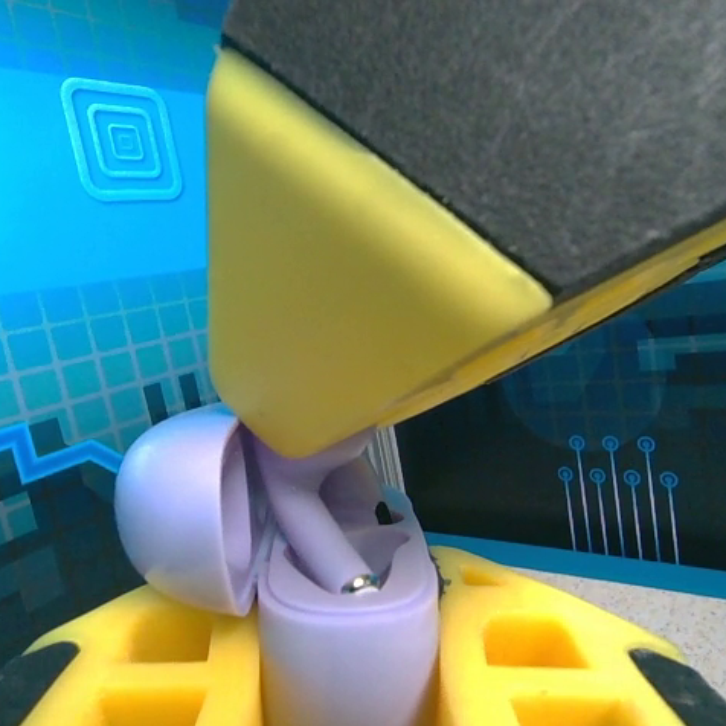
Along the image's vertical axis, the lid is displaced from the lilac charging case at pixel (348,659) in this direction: up.
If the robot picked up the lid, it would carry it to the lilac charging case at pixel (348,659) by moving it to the right in the frame.
